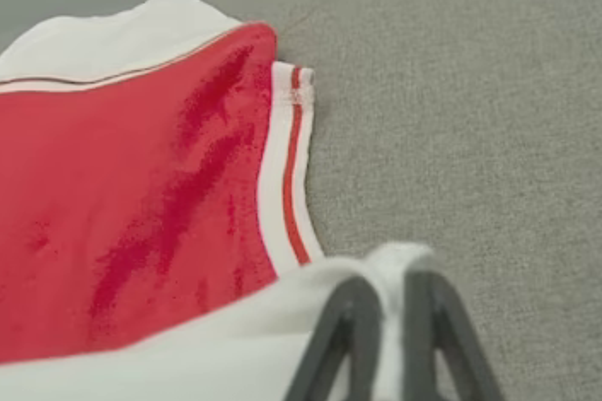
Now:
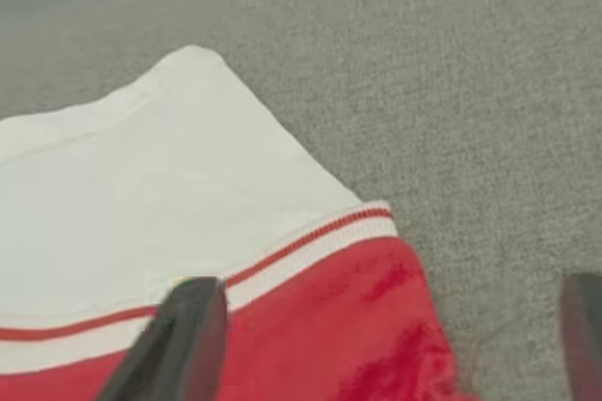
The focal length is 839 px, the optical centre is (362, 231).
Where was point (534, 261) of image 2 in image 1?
[371, 159]
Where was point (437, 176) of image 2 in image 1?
[320, 115]
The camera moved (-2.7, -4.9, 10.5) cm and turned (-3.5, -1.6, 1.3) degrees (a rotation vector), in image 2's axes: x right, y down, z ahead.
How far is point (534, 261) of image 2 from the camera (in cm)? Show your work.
Same point in image 1: (371, 159)
Lens distortion: small
Corrected for the turn = (371, 159) rotated by (3.5, 1.6, -1.3) degrees = (392, 107)
Parallax in y = 107 - 261 = -154 px
Pixels from centre = 107 - 231 = -124 px
Depth = (focal length × move down - pixels from centre × move ahead) / parallax = (839 × (-4.9) - (-124) × 10.5) / (-154) = (-4111.1 - (-1302)) / (-154) = -2809.1 / (-154) = 18.2 cm
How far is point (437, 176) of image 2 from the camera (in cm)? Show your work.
Same point in image 1: (320, 115)
Lens distortion: small
Corrected for the turn = (320, 115) rotated by (3.5, 1.6, -1.3) degrees = (340, 63)
Parallax in y = 63 - 176 = -113 px
Pixels from centre = 63 - 231 = -168 px
Depth = (focal length × move down - pixels from centre × move ahead) / parallax = (839 × (-4.9) - (-168) × 10.5) / (-113) = (-4111.1 - (-1764)) / (-113) = -2347.1 / (-113) = 20.8 cm
